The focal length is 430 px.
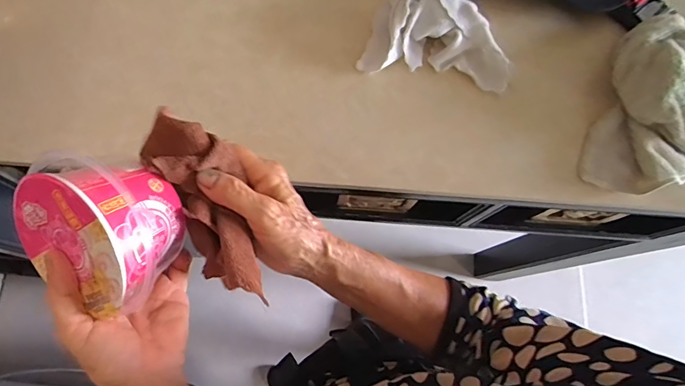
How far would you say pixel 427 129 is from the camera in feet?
1.556

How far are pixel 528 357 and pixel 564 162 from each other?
0.233 metres

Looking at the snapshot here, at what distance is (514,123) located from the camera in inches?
18.95

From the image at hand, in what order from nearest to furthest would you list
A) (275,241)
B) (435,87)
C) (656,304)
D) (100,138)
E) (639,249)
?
(275,241)
(100,138)
(435,87)
(639,249)
(656,304)

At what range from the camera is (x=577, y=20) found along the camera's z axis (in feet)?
1.669

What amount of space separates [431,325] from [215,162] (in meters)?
0.221

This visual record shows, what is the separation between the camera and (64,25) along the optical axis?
1.607 feet

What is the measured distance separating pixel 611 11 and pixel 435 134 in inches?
9.64

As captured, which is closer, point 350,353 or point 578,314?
point 350,353

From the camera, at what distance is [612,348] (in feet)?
0.960

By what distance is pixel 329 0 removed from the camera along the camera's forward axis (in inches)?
20.01

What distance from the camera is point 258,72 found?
47.2cm

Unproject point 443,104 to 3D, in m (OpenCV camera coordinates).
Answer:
(0.104, -0.094, 0.480)

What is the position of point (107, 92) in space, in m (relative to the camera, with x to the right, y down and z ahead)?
(-0.260, -0.112, 0.447)

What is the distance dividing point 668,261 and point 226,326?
1.276 m

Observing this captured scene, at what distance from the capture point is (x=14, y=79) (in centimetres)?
44.4

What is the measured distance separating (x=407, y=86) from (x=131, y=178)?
1.031 ft

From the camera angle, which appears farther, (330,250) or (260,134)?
(260,134)

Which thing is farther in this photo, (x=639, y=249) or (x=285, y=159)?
(x=639, y=249)

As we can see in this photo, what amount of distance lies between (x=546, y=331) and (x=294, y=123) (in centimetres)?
29.3

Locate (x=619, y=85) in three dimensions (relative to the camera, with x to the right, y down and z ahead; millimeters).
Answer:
(272, -107, 472)

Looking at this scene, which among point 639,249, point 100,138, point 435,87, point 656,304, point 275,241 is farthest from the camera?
point 656,304

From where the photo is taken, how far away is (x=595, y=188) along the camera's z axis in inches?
18.39
